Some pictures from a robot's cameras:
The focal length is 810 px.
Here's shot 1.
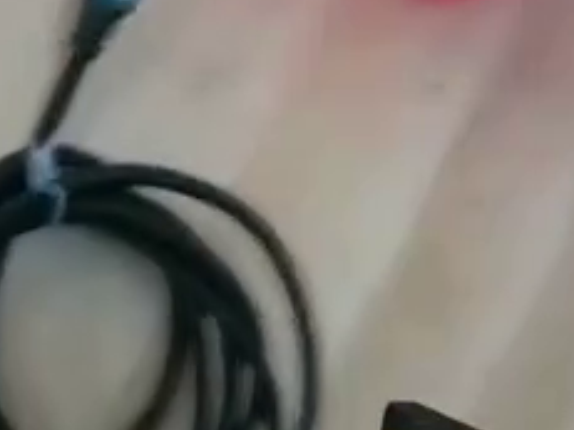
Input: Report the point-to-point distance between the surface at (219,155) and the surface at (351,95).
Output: 3.8 centimeters
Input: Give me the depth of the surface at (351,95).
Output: 20.5 centimeters
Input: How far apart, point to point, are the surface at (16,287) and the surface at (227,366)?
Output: 4.7 centimeters
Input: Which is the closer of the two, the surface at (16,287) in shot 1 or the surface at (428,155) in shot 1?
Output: the surface at (16,287) in shot 1
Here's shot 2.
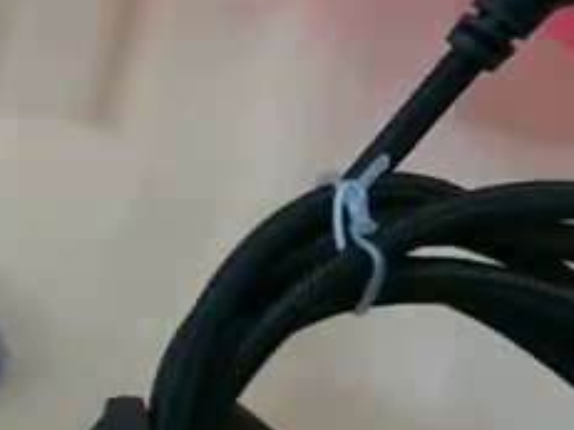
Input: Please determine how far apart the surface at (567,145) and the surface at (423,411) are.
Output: 7.6 centimeters
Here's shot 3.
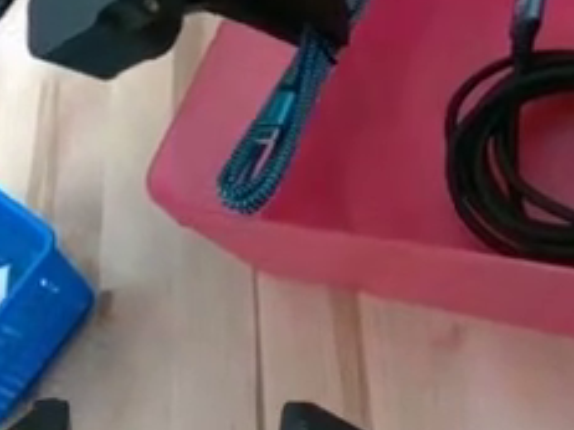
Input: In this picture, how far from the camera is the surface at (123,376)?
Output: 36.8 centimeters
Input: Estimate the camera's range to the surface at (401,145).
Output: 37.0 centimeters
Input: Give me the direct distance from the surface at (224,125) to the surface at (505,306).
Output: 14.6 centimeters
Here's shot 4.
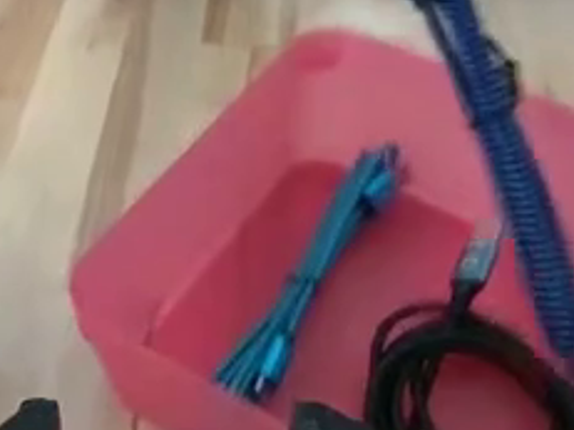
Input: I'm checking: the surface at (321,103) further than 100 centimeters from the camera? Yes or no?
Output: no
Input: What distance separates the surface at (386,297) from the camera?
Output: 35.9 centimeters
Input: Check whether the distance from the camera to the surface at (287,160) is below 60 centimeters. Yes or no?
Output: yes
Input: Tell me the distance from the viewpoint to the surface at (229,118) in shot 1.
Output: 18.7 centimeters
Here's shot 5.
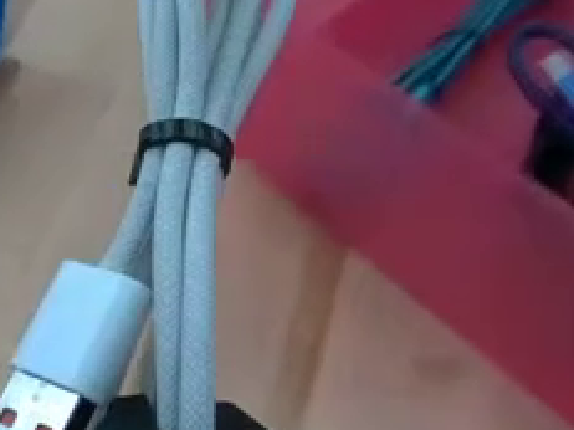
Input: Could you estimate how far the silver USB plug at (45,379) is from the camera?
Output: 9.7 centimeters
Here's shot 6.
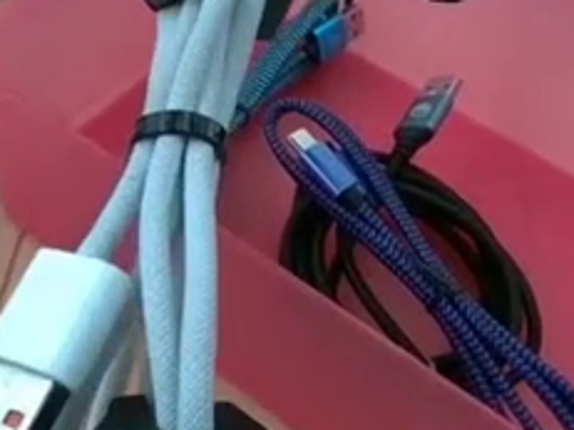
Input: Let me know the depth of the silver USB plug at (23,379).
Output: 9.8 centimeters
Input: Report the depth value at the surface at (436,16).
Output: 34.5 centimeters
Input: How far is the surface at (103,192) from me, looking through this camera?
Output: 21.5 centimeters
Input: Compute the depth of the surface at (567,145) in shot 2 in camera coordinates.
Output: 22.3 centimeters
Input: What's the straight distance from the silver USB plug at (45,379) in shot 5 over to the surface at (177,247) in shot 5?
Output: 2.4 centimeters
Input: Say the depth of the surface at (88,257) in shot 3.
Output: 41.8 centimeters
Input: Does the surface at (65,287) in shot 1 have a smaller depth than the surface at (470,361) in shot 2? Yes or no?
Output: yes
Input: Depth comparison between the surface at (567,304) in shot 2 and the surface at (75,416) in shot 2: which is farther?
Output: the surface at (75,416) in shot 2
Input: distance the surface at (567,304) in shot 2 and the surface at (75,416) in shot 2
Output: 13.8 centimeters
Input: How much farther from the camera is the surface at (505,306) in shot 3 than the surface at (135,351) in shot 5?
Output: 19.1 centimeters
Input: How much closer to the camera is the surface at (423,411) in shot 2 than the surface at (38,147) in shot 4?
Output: 20.2 centimeters
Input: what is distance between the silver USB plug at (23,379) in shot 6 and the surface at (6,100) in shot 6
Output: 13.4 centimeters
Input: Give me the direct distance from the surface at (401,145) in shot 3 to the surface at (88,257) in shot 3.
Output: 16.7 centimeters
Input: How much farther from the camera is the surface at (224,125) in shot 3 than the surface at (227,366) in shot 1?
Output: 20.1 centimeters
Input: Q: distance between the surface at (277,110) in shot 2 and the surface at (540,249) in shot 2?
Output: 13.1 centimeters
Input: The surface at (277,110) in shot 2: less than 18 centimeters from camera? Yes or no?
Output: no
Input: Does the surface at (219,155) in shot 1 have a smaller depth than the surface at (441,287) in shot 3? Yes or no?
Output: yes
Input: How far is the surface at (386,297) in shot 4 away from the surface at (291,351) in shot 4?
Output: 5.1 centimeters
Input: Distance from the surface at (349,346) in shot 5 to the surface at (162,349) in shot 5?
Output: 14.3 centimeters
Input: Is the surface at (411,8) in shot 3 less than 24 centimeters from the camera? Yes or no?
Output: no
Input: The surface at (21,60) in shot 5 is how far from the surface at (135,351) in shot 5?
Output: 20.2 centimeters
